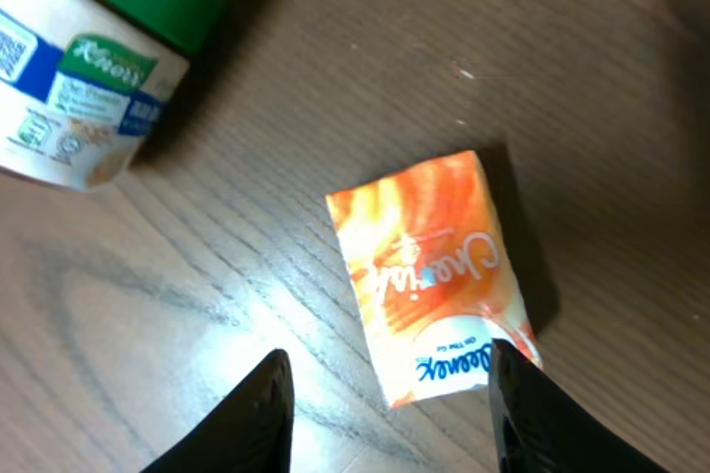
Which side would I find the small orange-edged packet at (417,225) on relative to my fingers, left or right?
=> right
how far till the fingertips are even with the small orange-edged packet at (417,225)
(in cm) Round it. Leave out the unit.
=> 6
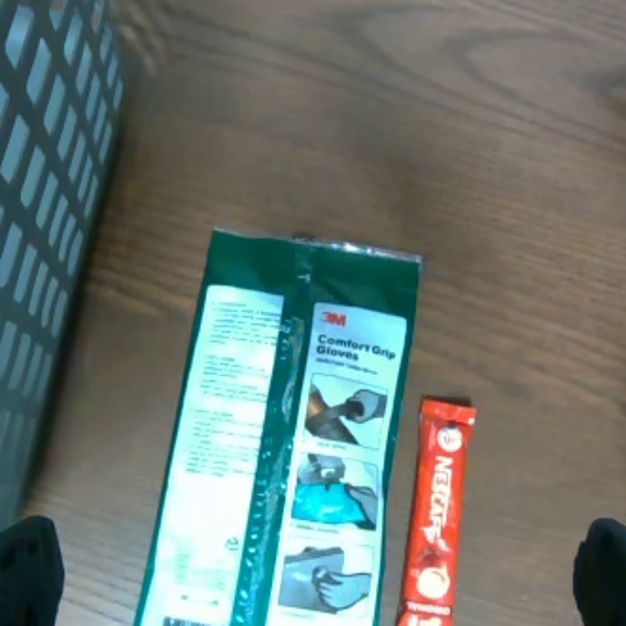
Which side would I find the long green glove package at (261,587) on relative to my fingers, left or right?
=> left
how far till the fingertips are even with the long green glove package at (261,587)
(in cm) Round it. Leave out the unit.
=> 17
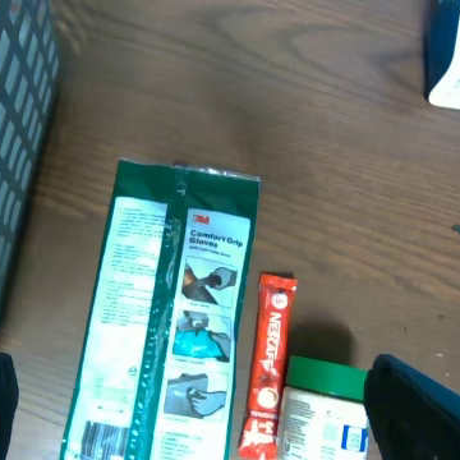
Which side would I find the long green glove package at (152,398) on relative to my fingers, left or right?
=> left
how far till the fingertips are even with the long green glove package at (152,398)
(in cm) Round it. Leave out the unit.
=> 18
